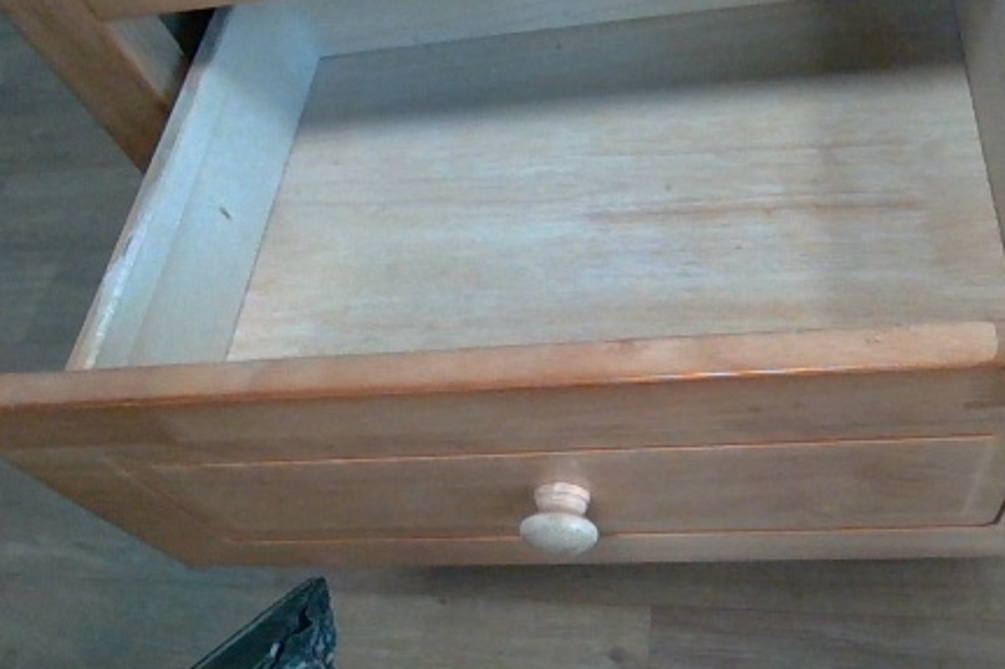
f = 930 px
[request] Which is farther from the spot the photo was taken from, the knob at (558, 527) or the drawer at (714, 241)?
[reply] The drawer.
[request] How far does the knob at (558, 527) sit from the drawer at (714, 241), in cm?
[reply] 16.0 cm.
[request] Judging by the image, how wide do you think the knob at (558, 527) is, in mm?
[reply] 19 mm.
